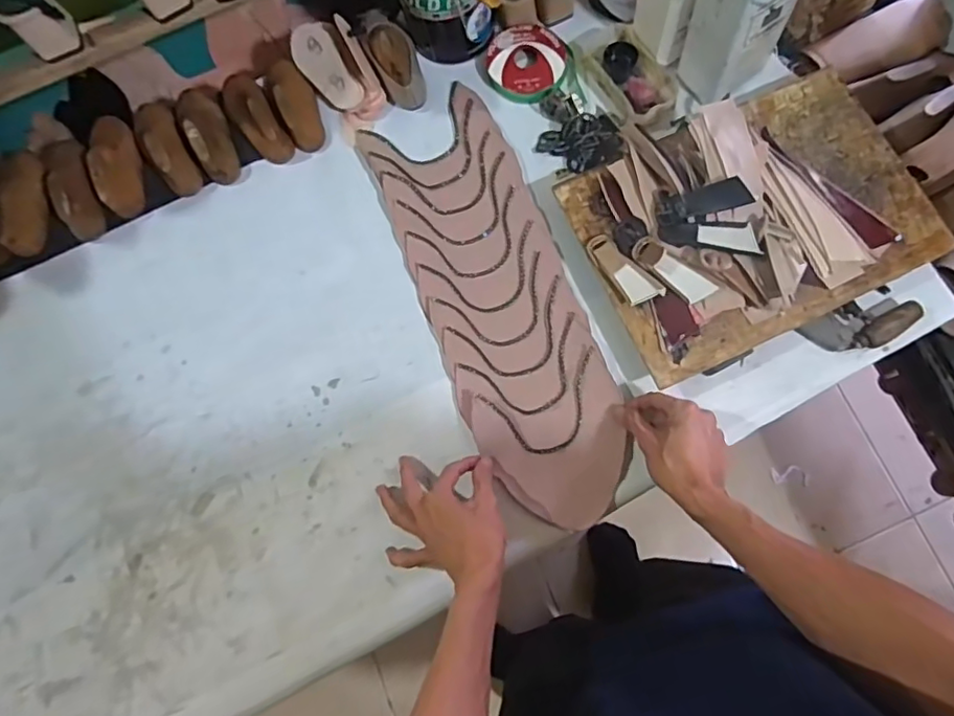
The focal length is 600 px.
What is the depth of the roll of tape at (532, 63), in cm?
75.5
